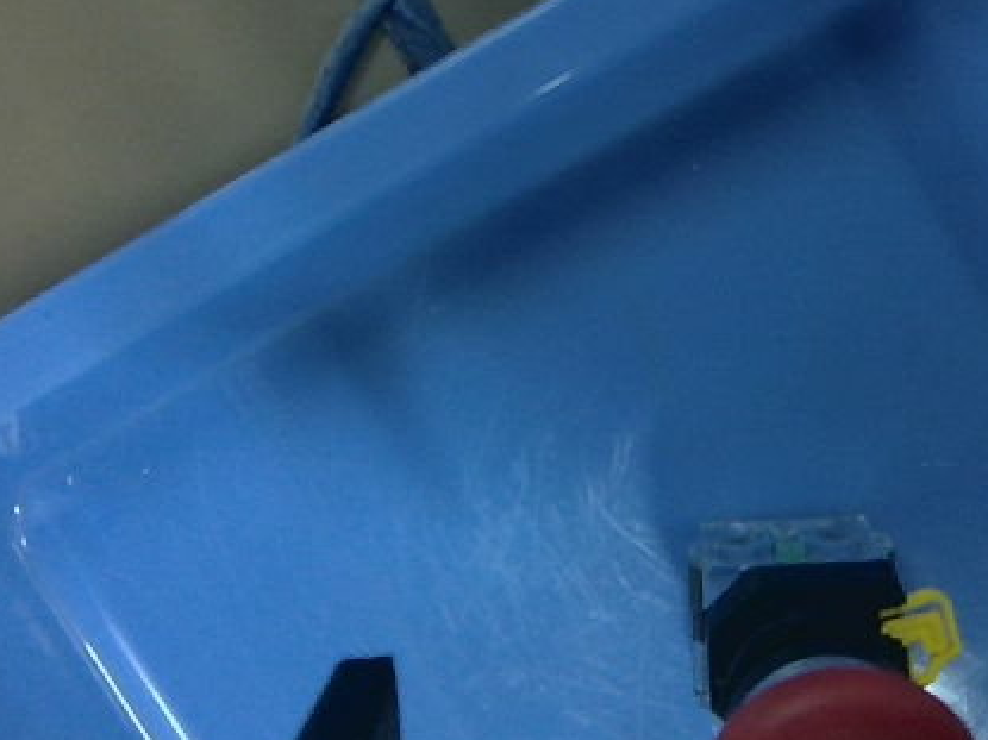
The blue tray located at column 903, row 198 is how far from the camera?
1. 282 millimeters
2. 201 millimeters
2
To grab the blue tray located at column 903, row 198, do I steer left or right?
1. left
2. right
2
